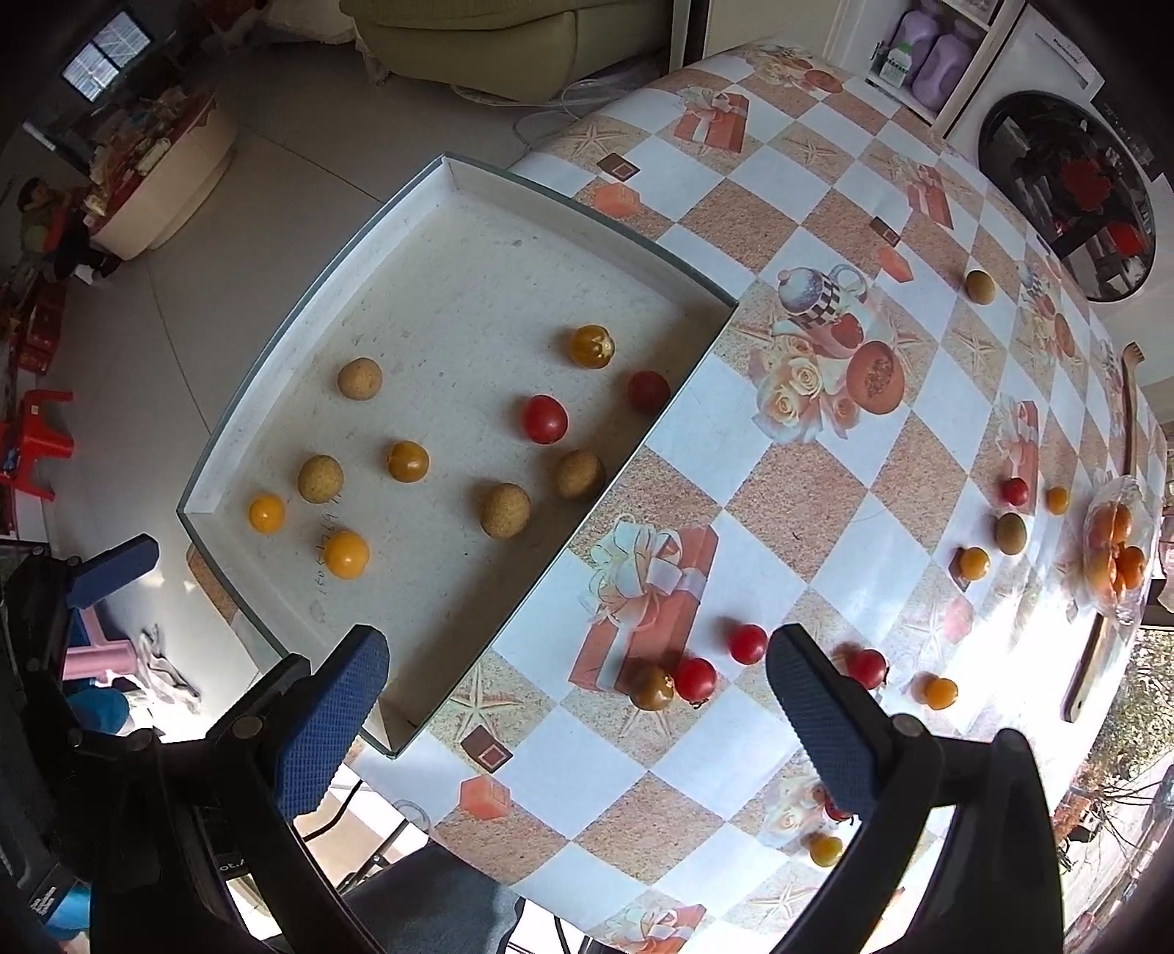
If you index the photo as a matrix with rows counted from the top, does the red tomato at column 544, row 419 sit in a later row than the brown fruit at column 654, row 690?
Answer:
no
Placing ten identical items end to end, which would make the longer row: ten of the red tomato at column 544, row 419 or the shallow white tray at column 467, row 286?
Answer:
the shallow white tray
